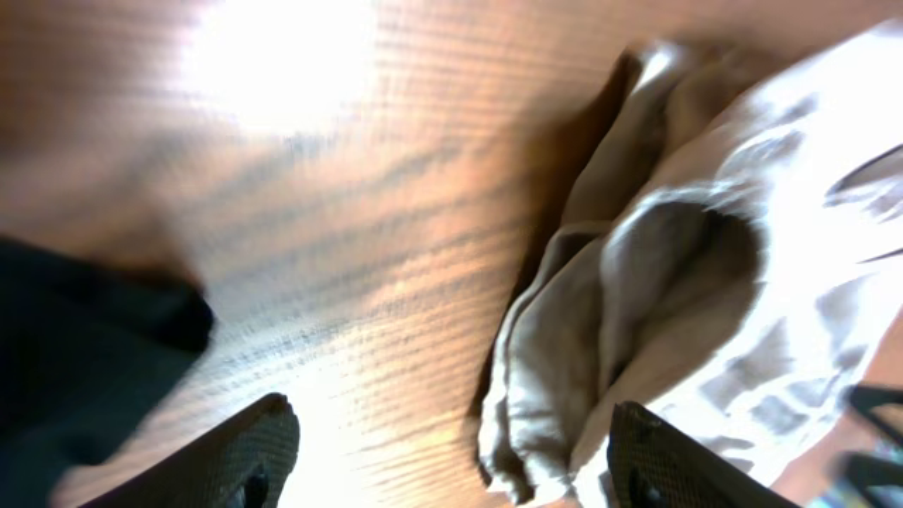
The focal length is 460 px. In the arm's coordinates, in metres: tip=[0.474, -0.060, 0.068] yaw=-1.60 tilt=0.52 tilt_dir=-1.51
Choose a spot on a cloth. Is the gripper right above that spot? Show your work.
Cloth: at (105, 333)
Where the gripper would land: (338, 274)
Offset right in the image ≈ -0.064 m
Offset up in the image ≈ 0.002 m
Image right, in the arm's axes = (cos(yaw), sin(yaw)) = (cos(-1.60), sin(-1.60)) = (-0.029, -1.000)
Image up, in the arm's axes = (-sin(yaw), cos(yaw)) = (1.000, -0.029)
Move = offset right × image right + offset up × image up = -0.064 × (-0.029, -1.000) + 0.002 × (1.000, -0.029) = (0.004, 0.064) m
Goal = tip + move = (0.474, -0.060) + (0.004, 0.064) = (0.478, 0.004) m
Length of the move = √(0.004² + 0.064²) = 0.064 m
Lined up (within 0.02 m)? 0.064 ≥ 0.02, so no
